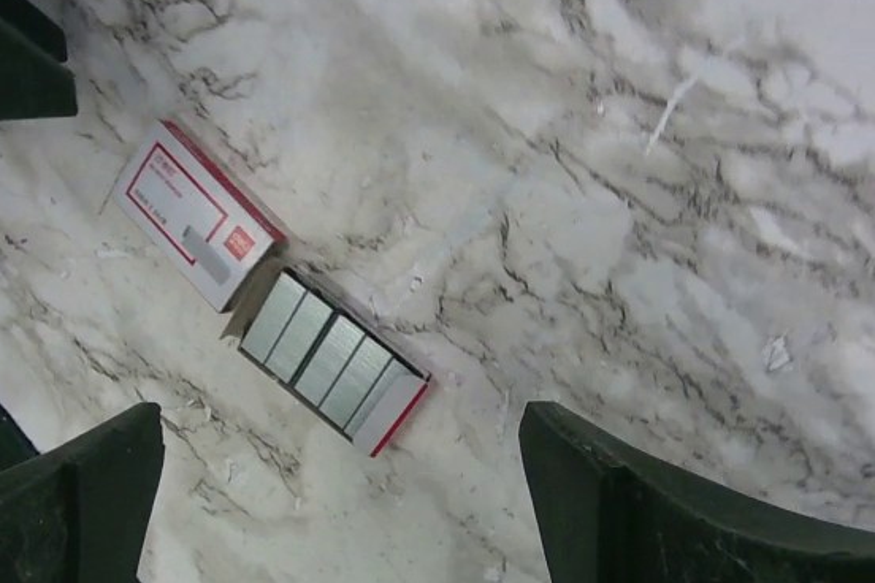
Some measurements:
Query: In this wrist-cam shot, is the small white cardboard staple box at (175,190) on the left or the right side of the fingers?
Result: Left, that's it.
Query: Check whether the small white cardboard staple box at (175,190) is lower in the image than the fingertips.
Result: No.
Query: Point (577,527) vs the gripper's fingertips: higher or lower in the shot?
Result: In the shot, point (577,527) appears lower than the gripper's fingertips.
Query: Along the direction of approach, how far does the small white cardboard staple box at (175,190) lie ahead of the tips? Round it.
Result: 12 cm more.
